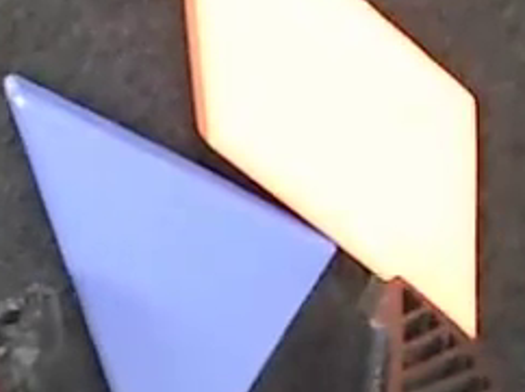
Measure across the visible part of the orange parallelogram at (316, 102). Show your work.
True size ≈ 2.7 cm
Endpoints: (249, 179), (389, 19)
Apparent size = √((389 - 249)² + (179 - 19)²) = 213 px
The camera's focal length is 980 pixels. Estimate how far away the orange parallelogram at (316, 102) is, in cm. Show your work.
Distance = focal length × true size / apparent size = 980 × 2.7 / 213 = 12.4 cm
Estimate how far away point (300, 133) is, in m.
0.127
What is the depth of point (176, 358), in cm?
13.0
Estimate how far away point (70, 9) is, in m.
0.122
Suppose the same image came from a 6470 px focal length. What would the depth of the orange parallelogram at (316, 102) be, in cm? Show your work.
Distance = focal length × true size / apparent size = 6470 × 2.7 / 213 = 82.0 cm
